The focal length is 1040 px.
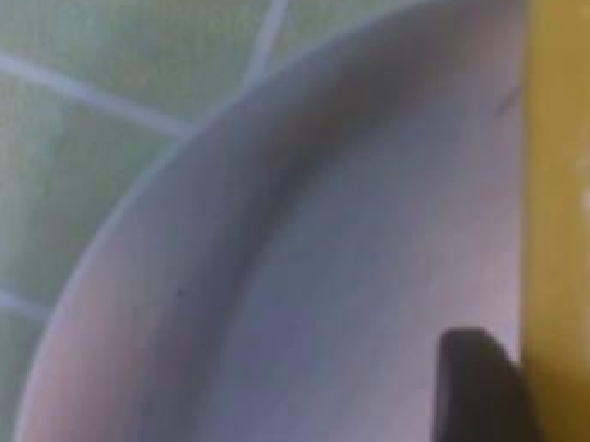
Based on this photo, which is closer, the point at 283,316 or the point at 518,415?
the point at 518,415

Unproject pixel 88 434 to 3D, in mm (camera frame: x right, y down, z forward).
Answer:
(-37, 39, 188)

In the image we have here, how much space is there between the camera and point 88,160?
192mm

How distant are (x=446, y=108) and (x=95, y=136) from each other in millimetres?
64

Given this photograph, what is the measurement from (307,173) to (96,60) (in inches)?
1.75

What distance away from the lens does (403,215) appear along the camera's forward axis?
18.2 cm

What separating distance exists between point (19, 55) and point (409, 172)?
0.244 feet

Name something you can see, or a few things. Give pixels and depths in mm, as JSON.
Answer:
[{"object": "plate", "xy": [239, 353], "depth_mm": 189}]

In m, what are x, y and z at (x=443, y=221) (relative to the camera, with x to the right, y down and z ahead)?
(0.026, 0.000, 0.182)

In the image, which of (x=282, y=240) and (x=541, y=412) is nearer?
(x=541, y=412)

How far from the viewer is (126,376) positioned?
0.187m

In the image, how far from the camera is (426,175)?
0.181m

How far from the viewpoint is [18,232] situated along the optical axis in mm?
196

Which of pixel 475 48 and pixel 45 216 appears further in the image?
pixel 45 216

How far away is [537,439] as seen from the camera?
9.1cm

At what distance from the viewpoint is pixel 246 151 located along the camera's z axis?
0.179 meters

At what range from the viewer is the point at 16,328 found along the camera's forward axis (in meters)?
0.197

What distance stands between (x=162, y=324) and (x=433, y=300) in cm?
4.8
